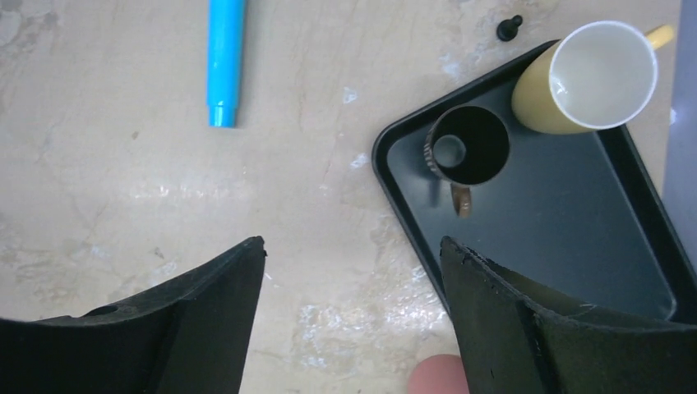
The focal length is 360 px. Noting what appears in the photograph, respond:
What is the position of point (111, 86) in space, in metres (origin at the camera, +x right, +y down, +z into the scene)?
(-0.263, -0.124, 0.380)

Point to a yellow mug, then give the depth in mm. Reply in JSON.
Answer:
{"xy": [592, 78], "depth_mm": 319}

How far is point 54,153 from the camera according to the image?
1.273 ft

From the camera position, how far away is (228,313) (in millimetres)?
113

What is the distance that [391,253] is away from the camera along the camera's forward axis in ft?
1.272

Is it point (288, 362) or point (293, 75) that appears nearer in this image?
point (293, 75)

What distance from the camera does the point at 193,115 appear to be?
1.249 feet

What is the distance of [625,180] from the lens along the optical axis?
368mm

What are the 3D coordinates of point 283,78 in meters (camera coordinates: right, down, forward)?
(-0.076, -0.130, 0.375)

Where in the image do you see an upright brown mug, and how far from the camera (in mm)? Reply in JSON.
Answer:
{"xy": [468, 146], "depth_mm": 362}

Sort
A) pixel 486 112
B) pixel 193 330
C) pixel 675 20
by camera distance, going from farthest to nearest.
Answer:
pixel 675 20 → pixel 486 112 → pixel 193 330

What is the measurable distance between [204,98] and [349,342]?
0.310 metres

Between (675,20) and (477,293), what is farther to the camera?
(675,20)

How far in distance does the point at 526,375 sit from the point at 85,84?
477mm

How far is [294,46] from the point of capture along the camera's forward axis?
372mm

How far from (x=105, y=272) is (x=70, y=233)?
59mm

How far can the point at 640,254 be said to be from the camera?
1.246 ft

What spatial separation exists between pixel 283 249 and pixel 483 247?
0.217 metres

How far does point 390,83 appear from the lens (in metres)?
0.373
